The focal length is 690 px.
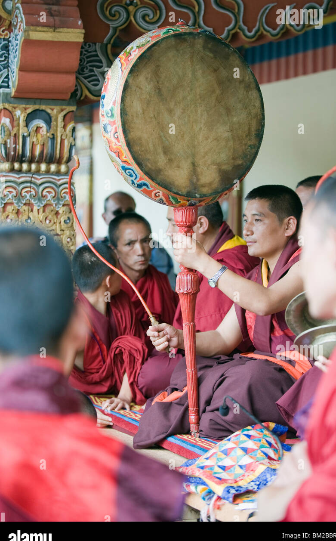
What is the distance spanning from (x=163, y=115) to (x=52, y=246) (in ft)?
5.37

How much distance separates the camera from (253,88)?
9.37 feet

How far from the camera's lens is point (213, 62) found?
280 cm

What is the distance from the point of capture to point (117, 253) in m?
4.52

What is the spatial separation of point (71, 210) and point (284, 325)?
1427mm

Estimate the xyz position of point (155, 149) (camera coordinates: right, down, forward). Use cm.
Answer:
(-5, -48, 272)

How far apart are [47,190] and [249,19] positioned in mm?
1473

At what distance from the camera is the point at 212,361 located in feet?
11.0

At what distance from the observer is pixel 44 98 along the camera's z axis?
376 cm

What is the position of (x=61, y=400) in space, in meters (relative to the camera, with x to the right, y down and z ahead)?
(-0.17, 0.21, 1.12)

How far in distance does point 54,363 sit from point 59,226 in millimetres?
2756

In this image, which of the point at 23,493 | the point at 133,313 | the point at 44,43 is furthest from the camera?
the point at 133,313

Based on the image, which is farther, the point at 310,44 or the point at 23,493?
the point at 310,44

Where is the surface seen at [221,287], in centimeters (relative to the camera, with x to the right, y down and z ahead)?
(22, 7, 288)

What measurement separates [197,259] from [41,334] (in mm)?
1728

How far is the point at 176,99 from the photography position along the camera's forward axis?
2.74 meters

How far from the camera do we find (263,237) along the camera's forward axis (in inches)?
128

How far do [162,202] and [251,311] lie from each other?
2.02 feet

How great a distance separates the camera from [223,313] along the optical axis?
3609mm

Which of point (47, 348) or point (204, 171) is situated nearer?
point (47, 348)

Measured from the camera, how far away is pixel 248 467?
8.24 feet

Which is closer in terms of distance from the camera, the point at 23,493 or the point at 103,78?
the point at 23,493

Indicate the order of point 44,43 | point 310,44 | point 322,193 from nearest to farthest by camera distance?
point 322,193 → point 44,43 → point 310,44
